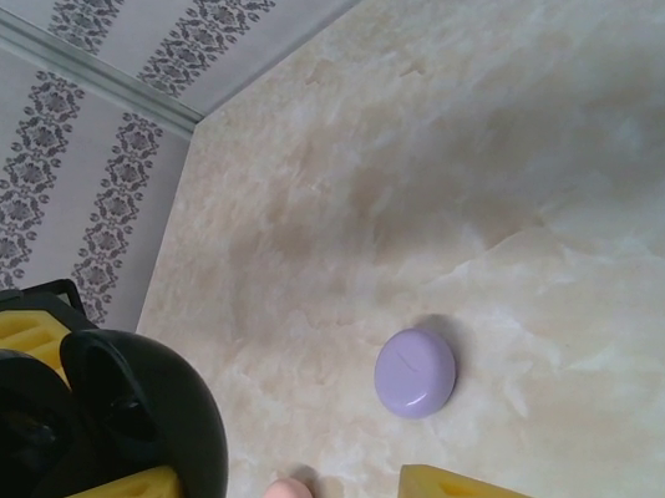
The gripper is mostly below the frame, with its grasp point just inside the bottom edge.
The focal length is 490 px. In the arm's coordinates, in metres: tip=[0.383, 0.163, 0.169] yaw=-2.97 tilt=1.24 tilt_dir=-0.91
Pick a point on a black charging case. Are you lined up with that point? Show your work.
Black charging case: pixel (82, 423)
Spot straight below the gripper: (297, 489)
Gap right in the picture ≈ -0.014 m
Gap up in the picture ≈ 0.009 m
Picture right, in the arm's axes = (cos(yaw), sin(yaw)) = (cos(-2.97), sin(-2.97)) = (-0.985, -0.171)
Picture up, in the arm's axes = (-sin(yaw), cos(yaw)) = (0.171, -0.985)
Move = gap right * picture right + gap up * picture up = -0.014 * (-0.985, -0.171) + 0.009 * (0.171, -0.985) = (0.015, -0.006) m
Target = tip + move = (0.383, 0.163) + (0.015, -0.006) = (0.398, 0.157) m
Distance to move = sqrt(0.015^2 + (-0.006)^2) = 0.016 m
Lined up (within 0.02 m)? 0.016 < 0.02, so yes
